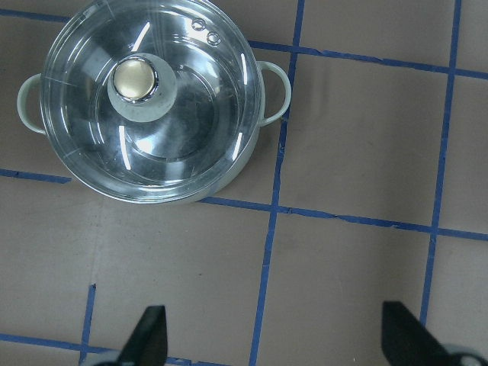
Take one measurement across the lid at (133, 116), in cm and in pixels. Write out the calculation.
Physical span ≈ 24.2 cm
Edge pixels: (75, 176), (230, 19)
Span in pixels = √((230 - 75)² + (176 - 19)²) = 221 px
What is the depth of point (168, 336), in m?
0.52
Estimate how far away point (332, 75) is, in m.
0.53
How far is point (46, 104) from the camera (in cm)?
38.7
